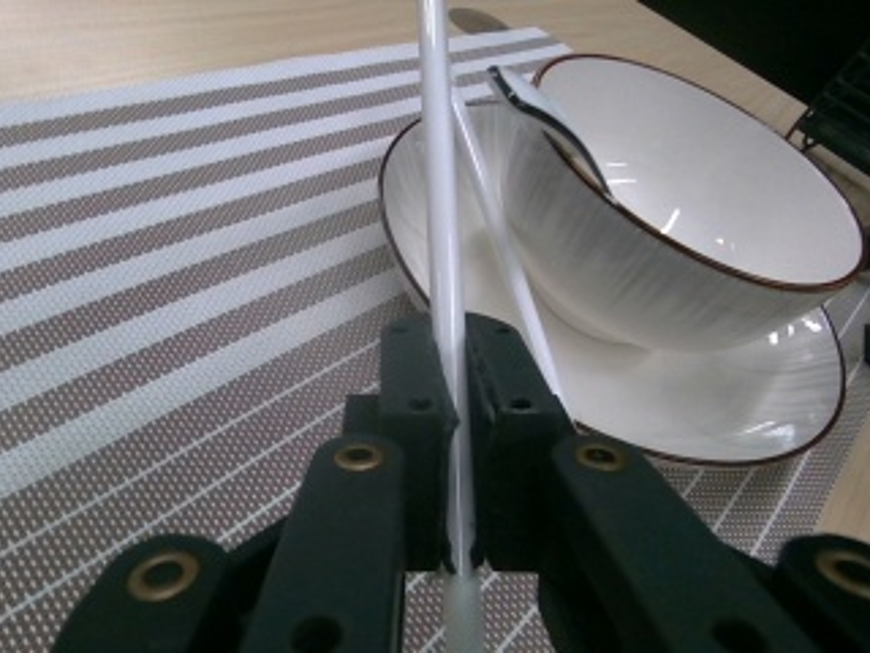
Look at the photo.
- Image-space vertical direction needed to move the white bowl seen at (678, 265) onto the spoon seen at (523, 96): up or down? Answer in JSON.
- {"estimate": "up"}
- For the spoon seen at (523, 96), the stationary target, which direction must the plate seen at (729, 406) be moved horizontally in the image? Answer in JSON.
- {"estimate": "left"}
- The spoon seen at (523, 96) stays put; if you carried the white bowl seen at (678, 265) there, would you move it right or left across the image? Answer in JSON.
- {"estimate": "left"}
